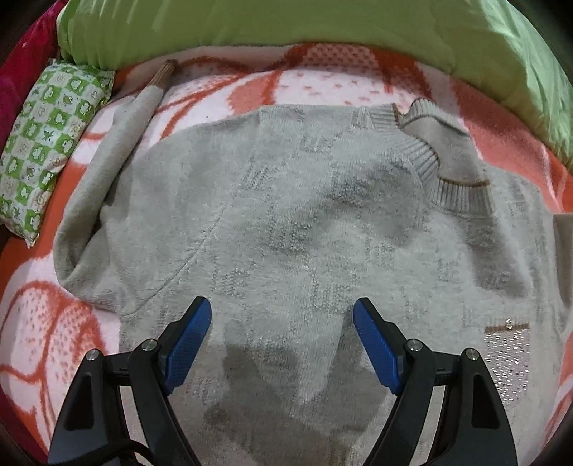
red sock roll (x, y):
Red sock roll not found
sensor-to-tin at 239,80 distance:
Not in the image
